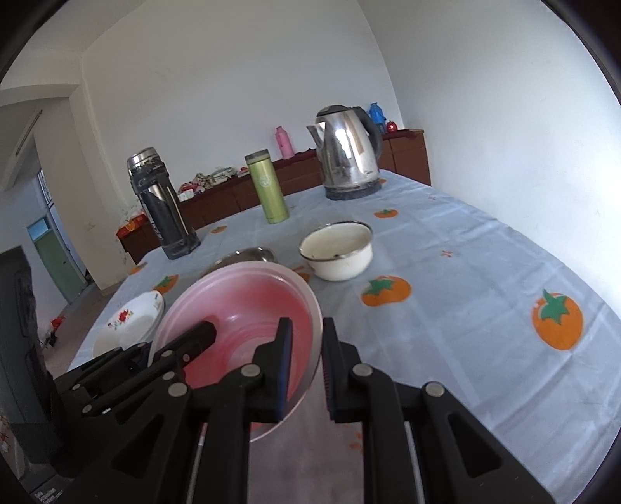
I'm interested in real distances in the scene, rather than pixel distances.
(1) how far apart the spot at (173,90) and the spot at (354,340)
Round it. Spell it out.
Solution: three hundred two centimetres
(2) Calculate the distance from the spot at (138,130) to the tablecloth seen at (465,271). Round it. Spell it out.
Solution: three hundred twenty-four centimetres
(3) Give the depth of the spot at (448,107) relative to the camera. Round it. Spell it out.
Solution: one hundred thirty-seven centimetres
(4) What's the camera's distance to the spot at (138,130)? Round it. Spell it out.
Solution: two hundred centimetres
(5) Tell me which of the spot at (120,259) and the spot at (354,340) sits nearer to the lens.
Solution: the spot at (354,340)
